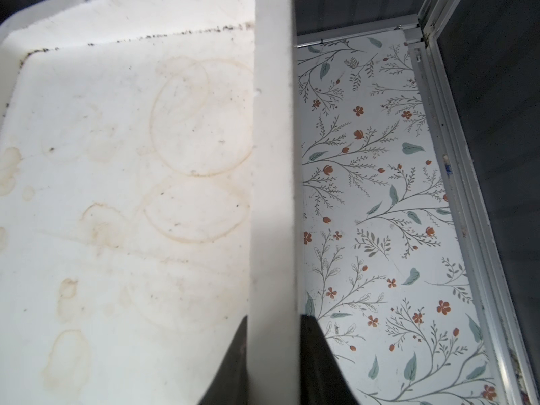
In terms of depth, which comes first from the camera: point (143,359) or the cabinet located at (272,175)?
The cabinet located at (272,175)
